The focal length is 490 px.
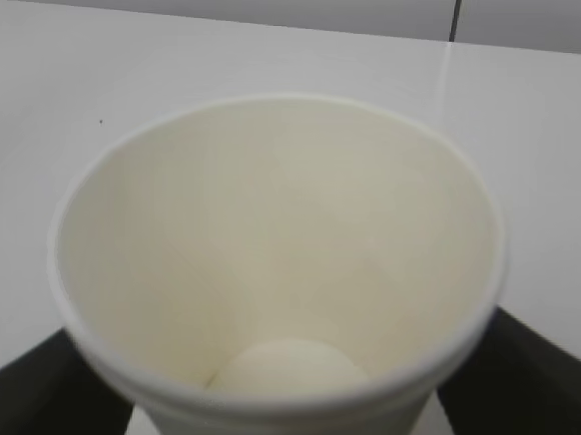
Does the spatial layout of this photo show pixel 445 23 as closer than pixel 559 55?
No

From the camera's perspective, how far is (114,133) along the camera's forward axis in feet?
0.873

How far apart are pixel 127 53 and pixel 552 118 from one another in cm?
27.5

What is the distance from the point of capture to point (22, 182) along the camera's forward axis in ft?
0.775

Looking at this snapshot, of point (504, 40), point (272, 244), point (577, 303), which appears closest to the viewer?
point (272, 244)

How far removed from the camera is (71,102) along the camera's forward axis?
0.294 meters

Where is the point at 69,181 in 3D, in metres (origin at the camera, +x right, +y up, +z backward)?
(-0.106, 0.017, -0.235)

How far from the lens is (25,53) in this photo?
352mm

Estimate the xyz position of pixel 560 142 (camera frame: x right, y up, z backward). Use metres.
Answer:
(0.133, 0.037, -0.243)

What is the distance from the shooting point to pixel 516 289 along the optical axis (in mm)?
176

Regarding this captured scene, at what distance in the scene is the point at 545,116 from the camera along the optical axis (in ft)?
0.859

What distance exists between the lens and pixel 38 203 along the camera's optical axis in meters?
0.224

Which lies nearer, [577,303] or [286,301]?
[286,301]

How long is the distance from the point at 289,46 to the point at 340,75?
0.059 metres

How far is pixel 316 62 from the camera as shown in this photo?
1.063ft

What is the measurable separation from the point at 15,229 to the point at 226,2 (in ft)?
0.904

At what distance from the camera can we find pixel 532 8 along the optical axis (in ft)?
1.117

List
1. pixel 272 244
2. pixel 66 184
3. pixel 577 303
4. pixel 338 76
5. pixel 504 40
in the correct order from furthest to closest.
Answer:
pixel 504 40
pixel 338 76
pixel 66 184
pixel 577 303
pixel 272 244

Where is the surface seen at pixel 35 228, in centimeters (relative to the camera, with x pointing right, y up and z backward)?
(-10.9, -0.5, -21.1)

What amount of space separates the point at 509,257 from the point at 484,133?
0.088 meters

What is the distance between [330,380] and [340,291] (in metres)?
0.031

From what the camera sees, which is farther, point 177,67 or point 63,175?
point 177,67

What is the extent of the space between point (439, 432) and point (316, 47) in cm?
27.1
